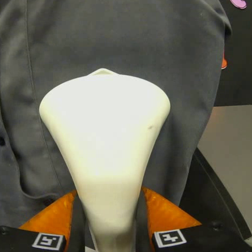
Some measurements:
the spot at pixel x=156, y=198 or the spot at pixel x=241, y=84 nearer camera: the spot at pixel x=156, y=198
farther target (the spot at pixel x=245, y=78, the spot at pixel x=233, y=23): the spot at pixel x=245, y=78
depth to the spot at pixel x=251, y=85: 96.2 centimetres
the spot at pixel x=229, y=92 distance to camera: 98.2 centimetres
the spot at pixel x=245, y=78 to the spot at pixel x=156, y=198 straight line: 122.4 centimetres
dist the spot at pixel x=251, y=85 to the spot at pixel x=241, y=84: 11.3 centimetres
